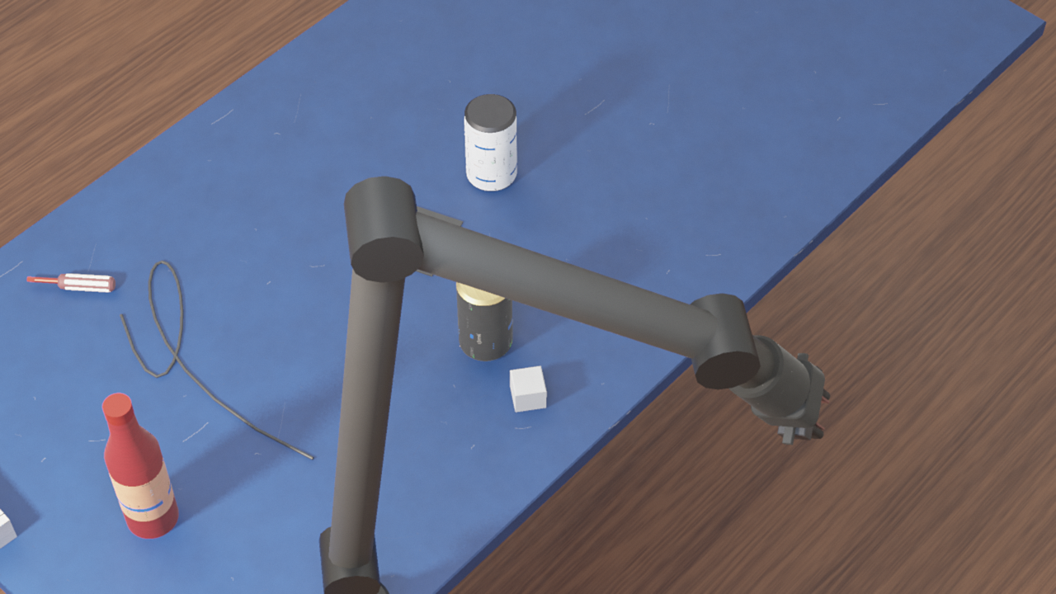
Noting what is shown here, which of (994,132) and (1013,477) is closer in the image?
(1013,477)

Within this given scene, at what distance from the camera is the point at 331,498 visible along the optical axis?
2.120 m

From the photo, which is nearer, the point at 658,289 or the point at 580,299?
the point at 580,299

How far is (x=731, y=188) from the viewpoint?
2.401 metres

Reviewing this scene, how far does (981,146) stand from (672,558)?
1042mm

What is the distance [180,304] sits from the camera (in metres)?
2.282

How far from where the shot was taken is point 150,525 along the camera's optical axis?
6.775ft

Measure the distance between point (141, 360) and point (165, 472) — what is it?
244 mm

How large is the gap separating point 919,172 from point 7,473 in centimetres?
181.5

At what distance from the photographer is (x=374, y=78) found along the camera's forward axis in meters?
2.517

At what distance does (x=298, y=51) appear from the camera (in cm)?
254.8

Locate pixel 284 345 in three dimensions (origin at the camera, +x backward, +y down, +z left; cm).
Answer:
(-224.9, 5.9, 29.9)

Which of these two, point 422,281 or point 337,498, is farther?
point 422,281

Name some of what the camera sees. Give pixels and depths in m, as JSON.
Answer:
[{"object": "can", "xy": [491, 142], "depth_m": 2.315}]

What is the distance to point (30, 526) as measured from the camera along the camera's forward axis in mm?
2097

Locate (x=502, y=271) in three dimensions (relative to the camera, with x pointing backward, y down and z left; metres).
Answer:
(-1.519, -0.021, 0.022)

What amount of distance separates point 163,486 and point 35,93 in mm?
1599

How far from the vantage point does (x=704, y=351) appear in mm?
1611
